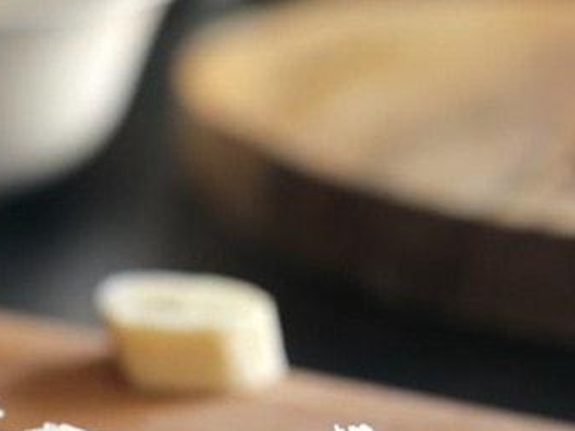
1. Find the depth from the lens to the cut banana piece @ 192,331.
It's about 53.3 centimetres away.
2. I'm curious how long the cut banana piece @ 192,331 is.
Looks like 3.4 centimetres.
